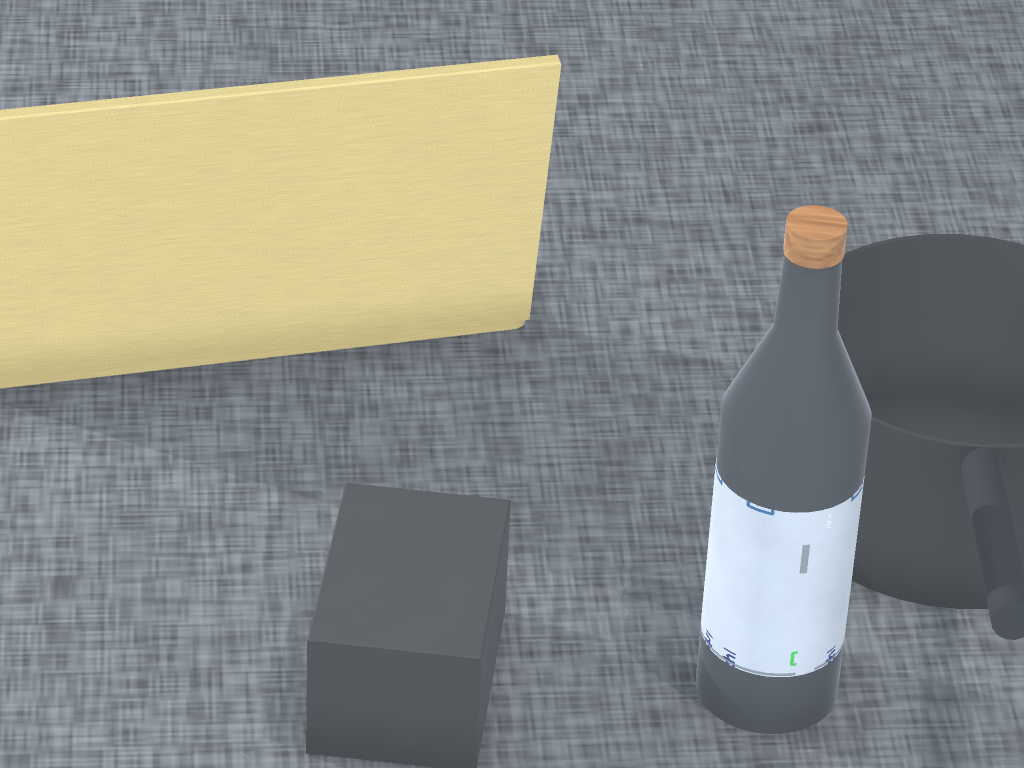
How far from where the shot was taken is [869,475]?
203.8 cm

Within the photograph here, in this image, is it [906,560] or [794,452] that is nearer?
[794,452]

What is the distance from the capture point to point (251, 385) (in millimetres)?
2208

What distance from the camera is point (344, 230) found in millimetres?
2165

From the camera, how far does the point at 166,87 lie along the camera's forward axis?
246.3 centimetres

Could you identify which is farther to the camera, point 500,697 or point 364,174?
point 364,174

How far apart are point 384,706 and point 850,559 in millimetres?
251

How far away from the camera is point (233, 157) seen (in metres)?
2.101

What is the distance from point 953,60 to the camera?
2530mm

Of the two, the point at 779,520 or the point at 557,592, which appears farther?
the point at 557,592

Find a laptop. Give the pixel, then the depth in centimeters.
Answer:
[271, 218], 214.4 centimeters

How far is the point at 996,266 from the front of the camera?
216.5 cm

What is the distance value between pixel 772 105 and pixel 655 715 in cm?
61.0

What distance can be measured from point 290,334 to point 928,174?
45.7cm

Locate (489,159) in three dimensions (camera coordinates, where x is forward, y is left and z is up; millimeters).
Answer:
(2151, 13, 128)

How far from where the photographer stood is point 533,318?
227.4 cm

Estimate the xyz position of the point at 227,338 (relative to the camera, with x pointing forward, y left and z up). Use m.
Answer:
(2.208, 0.167, 0.027)

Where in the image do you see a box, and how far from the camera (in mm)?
(407, 627), 1920 mm

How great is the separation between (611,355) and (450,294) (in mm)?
104
